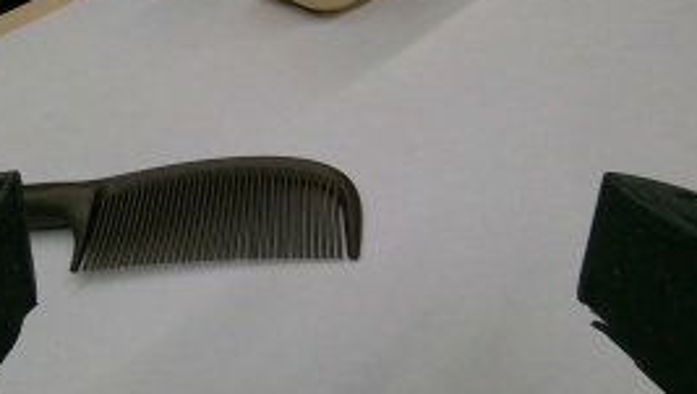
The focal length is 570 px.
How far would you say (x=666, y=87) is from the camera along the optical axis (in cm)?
24.7

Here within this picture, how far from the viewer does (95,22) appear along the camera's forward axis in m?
0.35

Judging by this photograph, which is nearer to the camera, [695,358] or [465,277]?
[695,358]

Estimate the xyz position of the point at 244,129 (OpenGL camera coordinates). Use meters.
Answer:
(-0.048, 0.031, -0.254)

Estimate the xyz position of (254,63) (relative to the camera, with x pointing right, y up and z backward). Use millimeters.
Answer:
(-50, 70, -292)

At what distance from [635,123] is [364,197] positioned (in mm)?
108

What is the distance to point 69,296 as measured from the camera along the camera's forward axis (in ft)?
0.63

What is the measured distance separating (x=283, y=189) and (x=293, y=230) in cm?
2.0

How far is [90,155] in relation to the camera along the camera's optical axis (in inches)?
9.86

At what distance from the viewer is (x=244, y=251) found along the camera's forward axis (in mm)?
199

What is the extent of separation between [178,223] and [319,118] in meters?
0.08

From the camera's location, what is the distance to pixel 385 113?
252 millimetres

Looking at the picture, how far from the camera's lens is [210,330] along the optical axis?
179mm

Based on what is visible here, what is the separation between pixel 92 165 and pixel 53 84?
91mm

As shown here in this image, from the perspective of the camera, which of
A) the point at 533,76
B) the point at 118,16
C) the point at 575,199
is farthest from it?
the point at 118,16

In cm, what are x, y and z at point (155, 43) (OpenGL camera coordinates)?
(-11.4, 9.1, -32.2)

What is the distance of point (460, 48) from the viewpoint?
284 mm

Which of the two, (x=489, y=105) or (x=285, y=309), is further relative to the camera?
(x=489, y=105)

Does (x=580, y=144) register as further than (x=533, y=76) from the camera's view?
No

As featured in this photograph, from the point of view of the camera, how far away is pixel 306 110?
0.26m

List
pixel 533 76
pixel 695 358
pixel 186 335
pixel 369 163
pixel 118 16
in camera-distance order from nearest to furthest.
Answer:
pixel 695 358
pixel 186 335
pixel 369 163
pixel 533 76
pixel 118 16

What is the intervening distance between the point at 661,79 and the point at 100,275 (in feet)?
0.78

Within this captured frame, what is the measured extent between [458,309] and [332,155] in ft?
0.28
